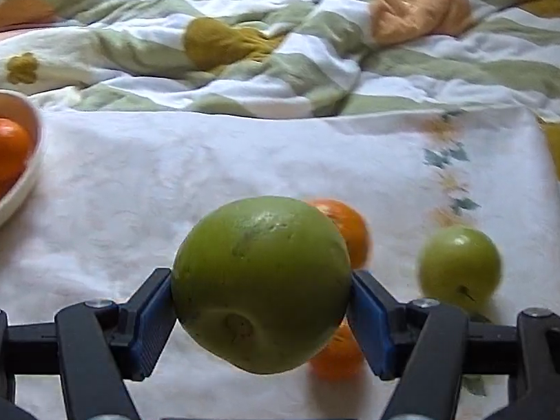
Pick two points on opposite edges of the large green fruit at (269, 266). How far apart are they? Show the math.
Real span ≈ 4.8 cm
Endpoints: (220, 359), (304, 202)
Apparent span = √((304 - 220)² + (359 - 202)²) = 178 px
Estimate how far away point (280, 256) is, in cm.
12.3
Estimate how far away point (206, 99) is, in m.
0.648
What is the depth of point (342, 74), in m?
0.749
